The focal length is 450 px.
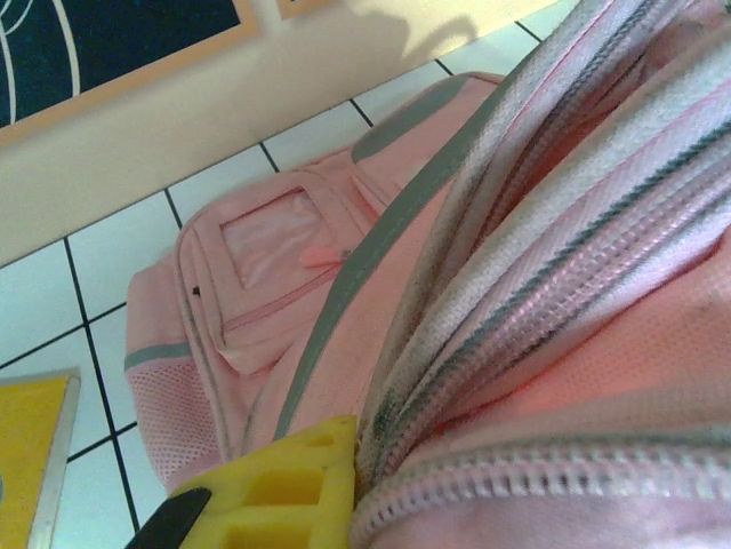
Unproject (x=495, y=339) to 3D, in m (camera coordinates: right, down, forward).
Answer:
(0.021, 0.010, 0.071)

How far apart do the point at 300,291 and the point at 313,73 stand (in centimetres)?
20.9

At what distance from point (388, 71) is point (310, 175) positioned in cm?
14.8

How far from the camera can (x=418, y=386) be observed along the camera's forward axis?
0.07m

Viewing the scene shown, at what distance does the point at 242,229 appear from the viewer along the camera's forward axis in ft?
1.20

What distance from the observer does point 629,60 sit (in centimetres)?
9.0

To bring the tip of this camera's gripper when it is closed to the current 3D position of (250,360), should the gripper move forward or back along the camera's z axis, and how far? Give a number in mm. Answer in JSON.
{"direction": "forward", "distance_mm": 204}

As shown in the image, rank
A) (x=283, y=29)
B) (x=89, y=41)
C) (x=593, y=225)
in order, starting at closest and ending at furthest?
(x=593, y=225) → (x=89, y=41) → (x=283, y=29)

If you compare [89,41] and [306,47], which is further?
[306,47]

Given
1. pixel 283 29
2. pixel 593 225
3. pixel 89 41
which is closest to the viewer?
pixel 593 225

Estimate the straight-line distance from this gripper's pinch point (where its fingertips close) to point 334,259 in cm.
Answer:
24.9

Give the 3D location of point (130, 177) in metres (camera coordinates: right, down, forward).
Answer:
(-0.206, -0.088, 0.398)

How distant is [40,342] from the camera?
0.36 metres

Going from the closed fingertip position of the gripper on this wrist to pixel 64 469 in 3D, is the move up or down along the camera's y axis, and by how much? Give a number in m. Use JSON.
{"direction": "down", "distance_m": 0.101}

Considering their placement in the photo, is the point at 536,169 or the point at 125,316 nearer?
the point at 536,169

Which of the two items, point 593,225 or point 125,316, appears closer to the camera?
point 593,225

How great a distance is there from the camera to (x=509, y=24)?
0.47m

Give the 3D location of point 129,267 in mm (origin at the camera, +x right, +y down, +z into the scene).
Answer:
(-202, -9, 387)

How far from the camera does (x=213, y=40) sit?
343 mm

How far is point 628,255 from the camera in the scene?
0.07 m

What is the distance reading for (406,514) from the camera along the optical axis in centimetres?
5.7

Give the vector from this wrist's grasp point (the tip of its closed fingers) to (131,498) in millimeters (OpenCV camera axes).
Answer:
(-157, 114, 207)

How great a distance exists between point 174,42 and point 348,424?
34.5 cm

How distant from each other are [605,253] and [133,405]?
34.9 cm

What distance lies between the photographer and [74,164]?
0.36 m

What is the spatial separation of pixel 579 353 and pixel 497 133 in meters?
0.04

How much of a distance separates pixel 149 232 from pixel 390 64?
0.28m
